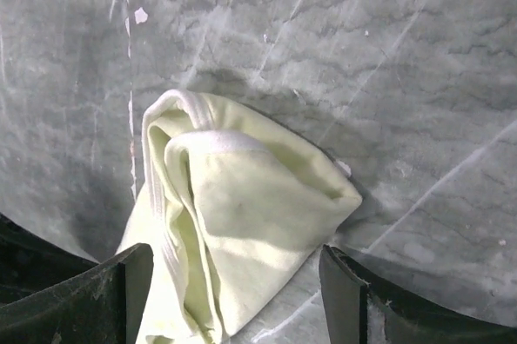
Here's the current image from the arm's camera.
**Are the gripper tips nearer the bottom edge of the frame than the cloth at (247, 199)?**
yes

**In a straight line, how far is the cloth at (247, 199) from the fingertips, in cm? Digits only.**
2.4

